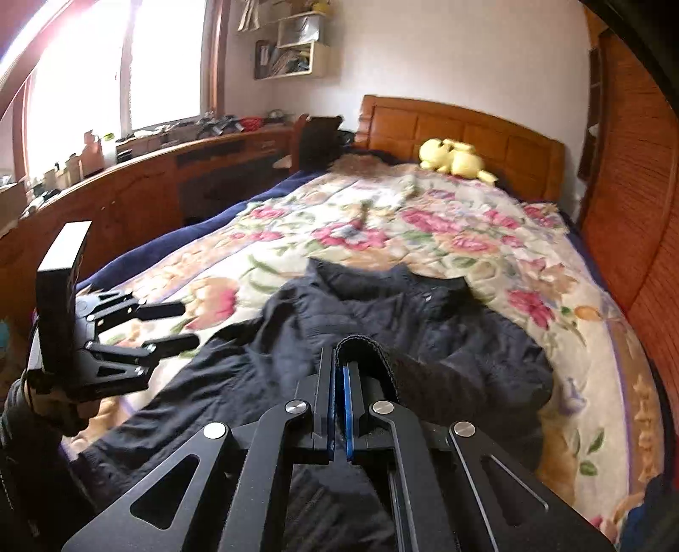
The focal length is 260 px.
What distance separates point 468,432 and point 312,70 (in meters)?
2.080

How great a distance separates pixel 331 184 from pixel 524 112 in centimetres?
142.4

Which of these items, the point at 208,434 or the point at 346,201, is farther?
the point at 346,201

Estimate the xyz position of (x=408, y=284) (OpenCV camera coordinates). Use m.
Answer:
(0.136, -0.007, 0.513)

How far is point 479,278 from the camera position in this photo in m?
0.577

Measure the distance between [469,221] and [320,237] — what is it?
608 mm

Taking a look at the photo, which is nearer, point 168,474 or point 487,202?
point 168,474

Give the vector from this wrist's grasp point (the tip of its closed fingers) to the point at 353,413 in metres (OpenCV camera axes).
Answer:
(0.003, 0.004, -0.053)

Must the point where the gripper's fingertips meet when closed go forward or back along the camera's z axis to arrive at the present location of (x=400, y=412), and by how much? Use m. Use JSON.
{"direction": "back", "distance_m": 0.054}

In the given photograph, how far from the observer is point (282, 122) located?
1.829 m

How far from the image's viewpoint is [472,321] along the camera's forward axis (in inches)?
17.33

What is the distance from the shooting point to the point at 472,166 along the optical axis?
1.187 meters

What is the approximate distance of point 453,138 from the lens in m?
1.360

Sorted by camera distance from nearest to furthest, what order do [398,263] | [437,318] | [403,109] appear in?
[437,318], [398,263], [403,109]

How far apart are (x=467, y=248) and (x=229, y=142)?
4.354 ft

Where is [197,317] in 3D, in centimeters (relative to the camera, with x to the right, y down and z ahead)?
(-26.4, 5.5, 43.1)

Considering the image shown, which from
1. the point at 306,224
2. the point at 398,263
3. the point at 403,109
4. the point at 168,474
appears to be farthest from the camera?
the point at 403,109

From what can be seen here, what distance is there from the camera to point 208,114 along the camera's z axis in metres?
1.361

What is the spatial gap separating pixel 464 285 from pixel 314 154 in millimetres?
1134

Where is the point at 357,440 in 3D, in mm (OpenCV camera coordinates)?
(5, 45, 69)

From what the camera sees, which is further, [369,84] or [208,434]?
[369,84]

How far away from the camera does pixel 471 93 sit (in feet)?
3.968

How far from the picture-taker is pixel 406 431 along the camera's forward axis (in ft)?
0.217

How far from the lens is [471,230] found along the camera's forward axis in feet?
2.765

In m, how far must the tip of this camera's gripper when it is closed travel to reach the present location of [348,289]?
0.353

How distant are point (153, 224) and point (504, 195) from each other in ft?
5.731

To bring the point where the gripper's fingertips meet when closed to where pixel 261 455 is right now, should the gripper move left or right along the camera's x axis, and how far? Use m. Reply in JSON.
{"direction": "left", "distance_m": 0.021}
